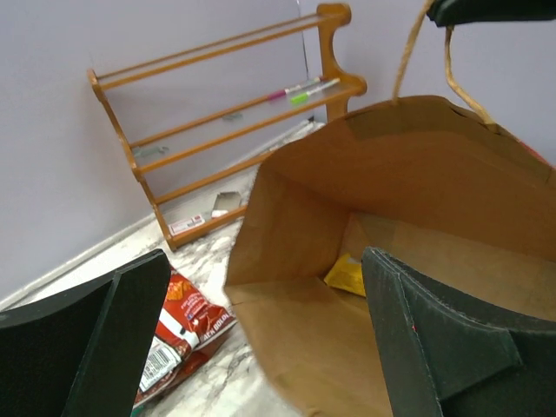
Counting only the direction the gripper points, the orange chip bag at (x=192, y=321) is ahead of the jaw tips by 10.1cm.
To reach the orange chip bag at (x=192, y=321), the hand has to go left.
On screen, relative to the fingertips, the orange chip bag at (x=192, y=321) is lower.
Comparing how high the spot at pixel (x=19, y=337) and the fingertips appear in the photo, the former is lower.
